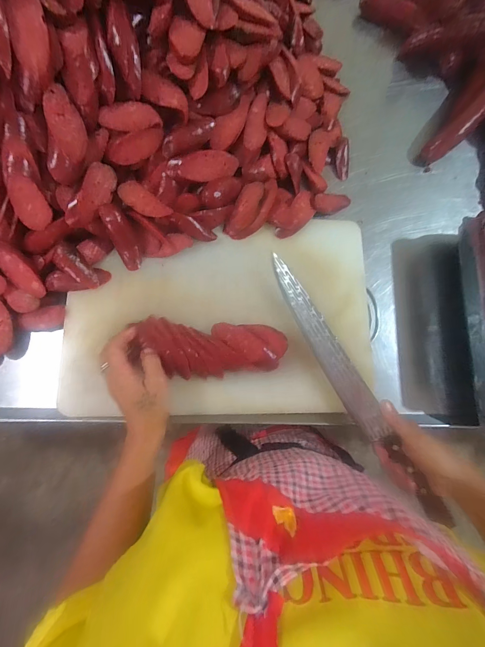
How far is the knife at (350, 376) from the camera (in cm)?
39.5
